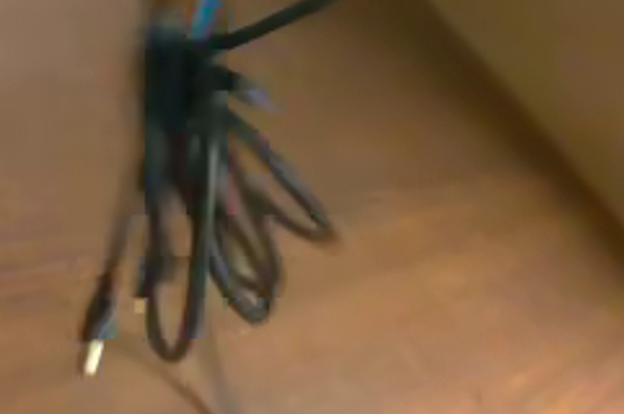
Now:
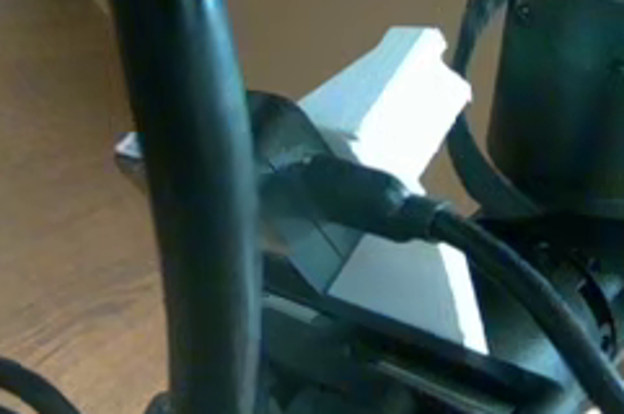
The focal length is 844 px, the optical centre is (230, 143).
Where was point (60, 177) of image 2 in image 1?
[309, 90]
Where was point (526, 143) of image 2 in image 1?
moved
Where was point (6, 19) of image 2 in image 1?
out of view
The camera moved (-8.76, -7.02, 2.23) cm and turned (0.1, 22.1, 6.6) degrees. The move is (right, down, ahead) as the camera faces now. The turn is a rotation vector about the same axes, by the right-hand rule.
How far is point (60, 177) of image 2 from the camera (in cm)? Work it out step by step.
Match in image 1: (309, 90)
Lens distortion: small
Without the rotation = (309, 90) rotated by (-0.1, -22.1, -6.6) degrees = (-30, 100)
Shift in x = -30 - 60 = -90 px
Pixels from centre = -30 - 230 = -260 px
Depth = (focal length × move right - pixels from centre × move ahead) / shift = (844 × (-8.76) - (-260) × 2.23) / (-90) = (-7393.44 - (-579.8)) / (-90) = -6813.64 / (-90) = 75.7 cm
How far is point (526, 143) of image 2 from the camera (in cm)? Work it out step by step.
Match in image 1: it moved, so can't triangulate
Depth by eye ≈ 20.9 cm
